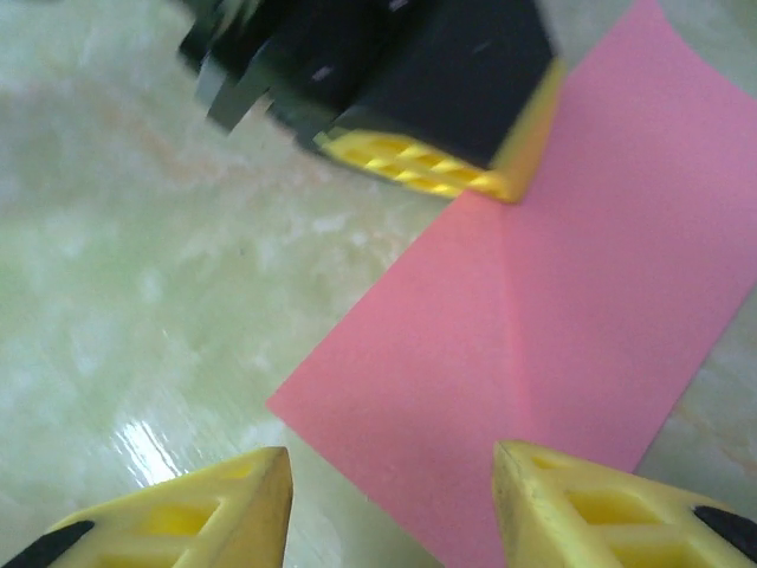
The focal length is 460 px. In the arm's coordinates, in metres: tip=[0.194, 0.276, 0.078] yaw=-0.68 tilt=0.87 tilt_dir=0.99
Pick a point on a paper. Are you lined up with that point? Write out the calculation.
Paper: at (556, 320)
Where the gripper would land if lowered straight down: (413, 476)
Gap right in the image ≈ 0.053 m
Gap up in the image ≈ 0.051 m
Image right, in the arm's axes = (cos(yaw), sin(yaw)) = (cos(-0.68), sin(-0.68)) = (0.778, -0.629)
Image up, in the arm's axes = (-sin(yaw), cos(yaw)) = (0.629, 0.778)
Move = gap right * image right + gap up * image up = 0.053 * (0.778, -0.629) + 0.051 * (0.629, 0.778) = (0.073, 0.006) m
Goal = tip + move = (0.194, 0.276) + (0.073, 0.006) = (0.267, 0.282) m
Distance to move = sqrt(0.073^2 + 0.006^2) = 0.073 m
Lined up (within 0.02 m)? 0.073 >= 0.02, so no
